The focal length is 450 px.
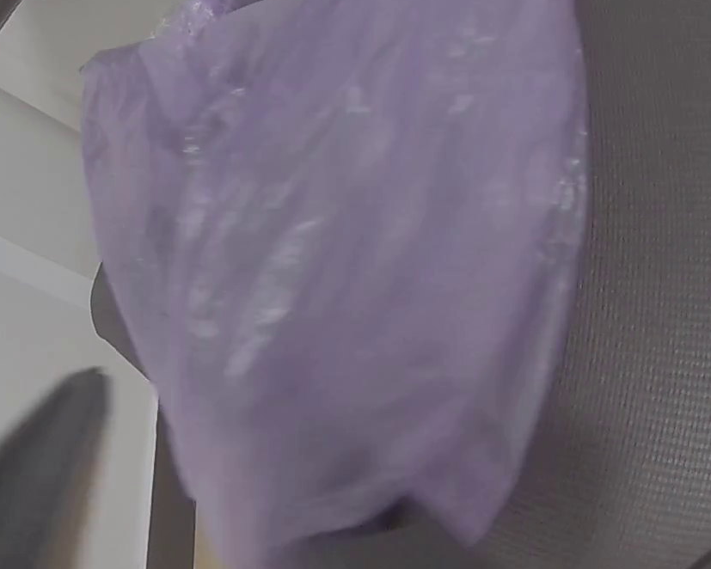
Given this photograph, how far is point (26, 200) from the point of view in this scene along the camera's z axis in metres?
0.648

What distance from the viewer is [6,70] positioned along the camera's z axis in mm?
432

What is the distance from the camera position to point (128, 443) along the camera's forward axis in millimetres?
695

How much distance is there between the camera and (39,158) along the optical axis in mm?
695

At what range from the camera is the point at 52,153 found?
2.344 feet

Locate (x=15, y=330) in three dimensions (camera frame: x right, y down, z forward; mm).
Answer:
(-507, 105, 574)

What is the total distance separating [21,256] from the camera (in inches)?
10.83

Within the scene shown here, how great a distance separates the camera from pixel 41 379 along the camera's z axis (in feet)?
1.928

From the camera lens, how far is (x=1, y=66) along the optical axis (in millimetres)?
424

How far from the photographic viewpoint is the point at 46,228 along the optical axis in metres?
0.674
